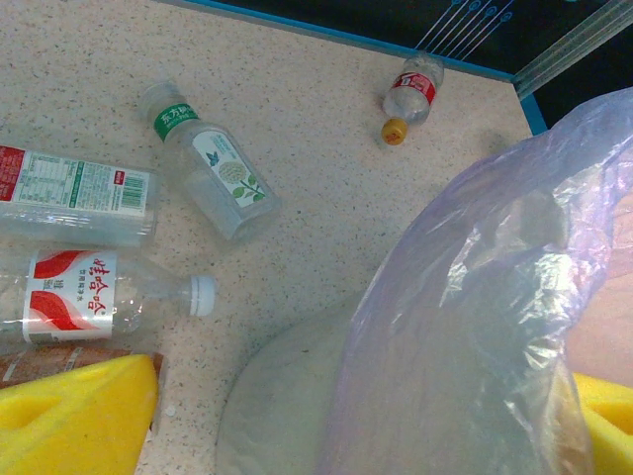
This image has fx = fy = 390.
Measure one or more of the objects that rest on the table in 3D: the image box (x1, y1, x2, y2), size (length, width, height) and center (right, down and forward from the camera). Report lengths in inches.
- clear plastic bottle: [139, 82, 280, 241]; [6.5, 1.8, 2.6]; [-4.1, -2.7, 13.6] in

